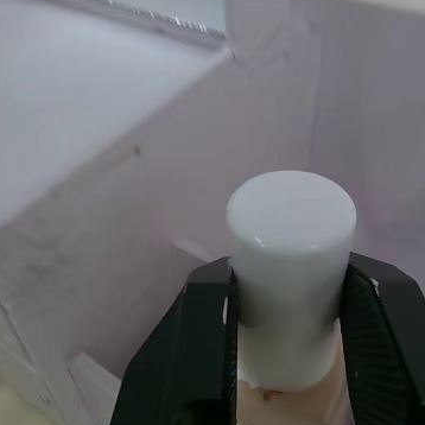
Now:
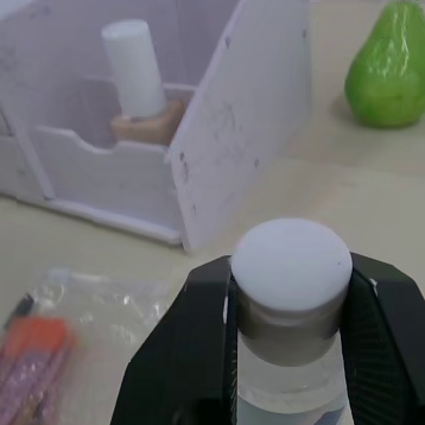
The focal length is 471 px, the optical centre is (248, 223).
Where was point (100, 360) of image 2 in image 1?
out of view
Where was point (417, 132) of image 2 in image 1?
out of view
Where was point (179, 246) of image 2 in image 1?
out of view
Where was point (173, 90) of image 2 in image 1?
hidden
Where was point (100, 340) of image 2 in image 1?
out of view
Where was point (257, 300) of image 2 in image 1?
moved
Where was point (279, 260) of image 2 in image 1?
moved
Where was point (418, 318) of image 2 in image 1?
on the gripper
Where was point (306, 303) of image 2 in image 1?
moved
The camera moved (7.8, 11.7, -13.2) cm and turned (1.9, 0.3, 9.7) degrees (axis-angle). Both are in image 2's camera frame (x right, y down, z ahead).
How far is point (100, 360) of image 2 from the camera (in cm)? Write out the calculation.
Same point in image 1: out of view, so can't triangulate
Estimated depth: about 22.1 cm
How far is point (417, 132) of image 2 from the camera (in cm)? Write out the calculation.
Same point in image 1: out of view, so can't triangulate
Estimated depth: about 34.6 cm
